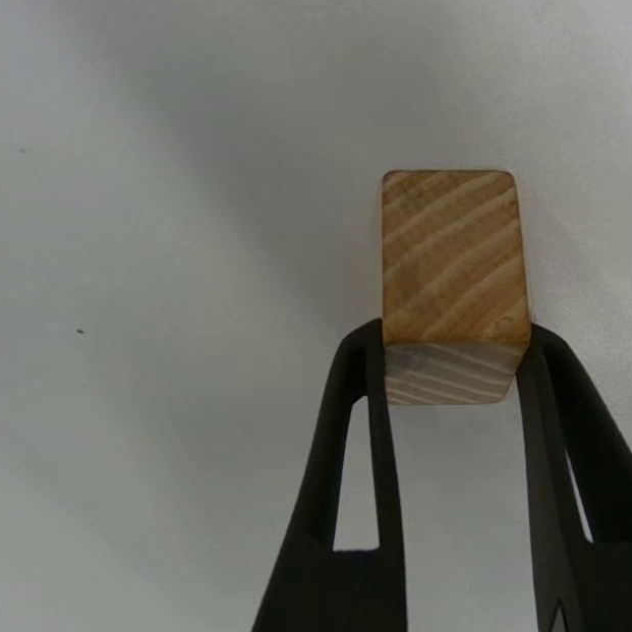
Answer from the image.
What gripper opening do I need for the small light-wood block?
=> 23 millimetres
real length of the small light-wood block?
[A] 78 millimetres
[B] 45 millimetres
[C] 135 millimetres
=> B
